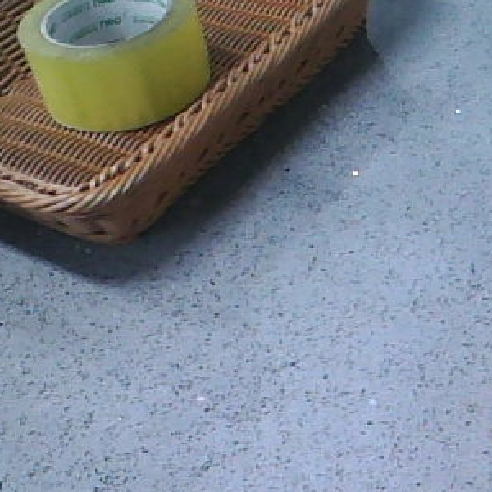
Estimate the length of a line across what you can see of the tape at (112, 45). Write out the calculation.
Physical span ≈ 10.6 cm
Edges: (34, 78), (200, 27)
Apparent span = √((200 − 34)² + (78 − 27)²) = 174 px
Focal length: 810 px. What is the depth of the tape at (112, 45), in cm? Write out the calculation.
Depth = focal length × physical span ÷ apparent span = 810 × 10.6 ÷ 174 = 49.3 cm
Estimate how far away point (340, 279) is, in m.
0.42
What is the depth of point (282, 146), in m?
0.50
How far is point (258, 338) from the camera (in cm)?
40.0
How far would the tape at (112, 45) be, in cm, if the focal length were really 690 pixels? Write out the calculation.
Depth = focal length × physical span ÷ apparent span = 690 × 10.6 ÷ 174 = 42.0 cm
